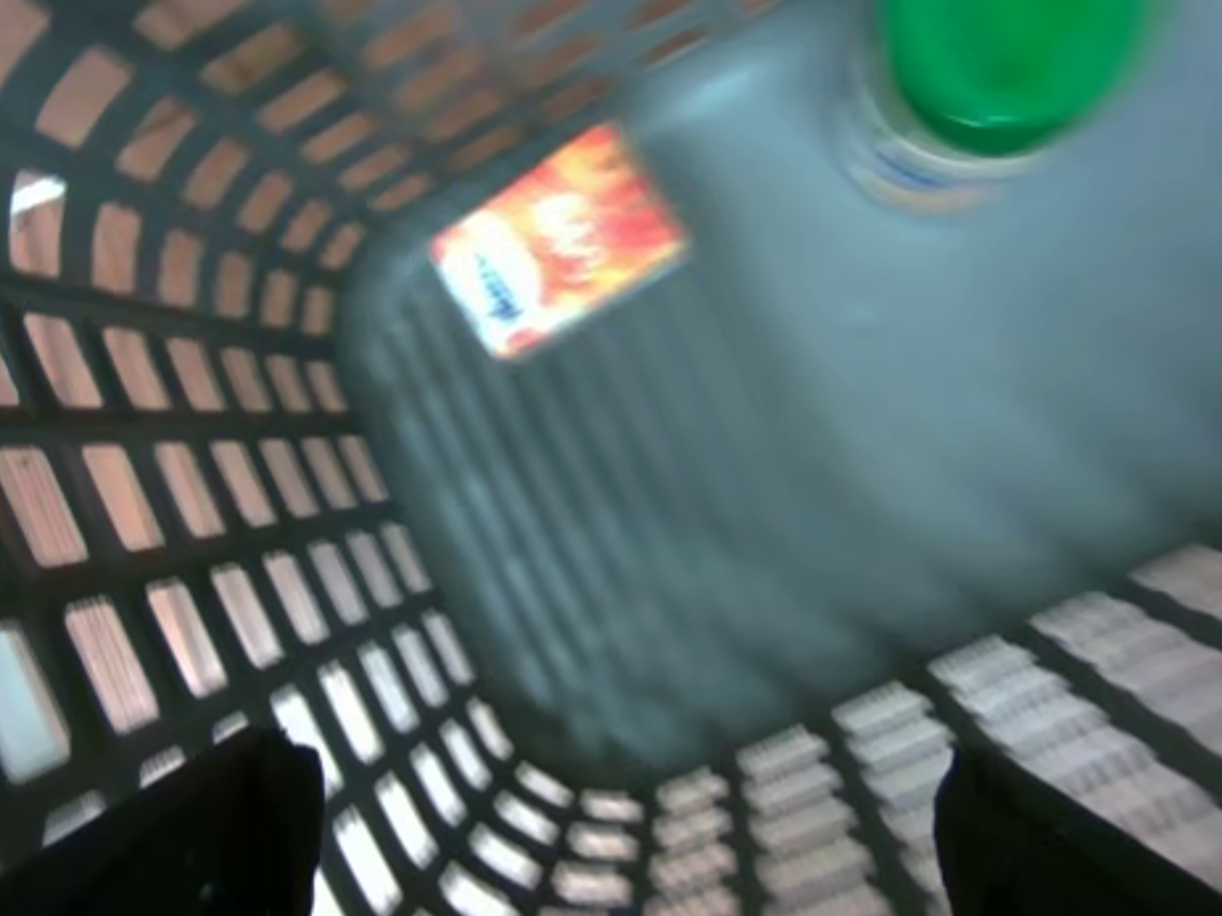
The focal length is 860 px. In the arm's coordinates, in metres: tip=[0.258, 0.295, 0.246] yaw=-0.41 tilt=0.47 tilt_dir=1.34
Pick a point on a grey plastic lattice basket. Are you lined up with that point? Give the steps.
Grey plastic lattice basket: pixel (120, 196)
Going straight down, the gripper lands at: (673, 571)
Error right in the picture ≈ -0.135 m
Error up in the picture ≈ 0.103 m
Picture right, in the arm's axes = (cos(yaw), sin(yaw)) = (cos(-0.41), sin(-0.41)) = (0.917, -0.399)
Picture up, in the arm's axes = (-sin(yaw), cos(yaw)) = (0.399, 0.917)
Move = error right × picture right + error up × picture up = -0.135 × (0.917, -0.399) + 0.103 × (0.399, 0.917) = (-0.083, 0.148) m
Target = tip + move = (0.258, 0.295) + (-0.083, 0.148) = (0.175, 0.443) m
Distance to move = √((-0.083)² + 0.148²) = 0.170 m
Lined up (within 0.02 m)? 0.170 ≥ 0.02, so no
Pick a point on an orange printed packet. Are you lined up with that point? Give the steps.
Orange printed packet: pixel (576, 233)
Going straight down, the gripper lands at: (673, 571)
Error right in the picture ≈ -0.034 m
Error up in the picture ≈ 0.117 m
Picture right, in the arm's axes = (cos(yaw), sin(yaw)) = (cos(-0.41), sin(-0.41)) = (0.917, -0.399)
Picture up, in the arm's axes = (-sin(yaw), cos(yaw)) = (0.399, 0.917)
Move = error right × picture right + error up × picture up = -0.034 × (0.917, -0.399) + 0.117 × (0.399, 0.917) = (0.016, 0.121) m
Target = tip + move = (0.258, 0.295) + (0.016, 0.121) = (0.274, 0.416) m
Distance to move = √(0.016² + 0.121²) = 0.122 m
Lined up (within 0.02 m)? 0.122 ≥ 0.02, so no
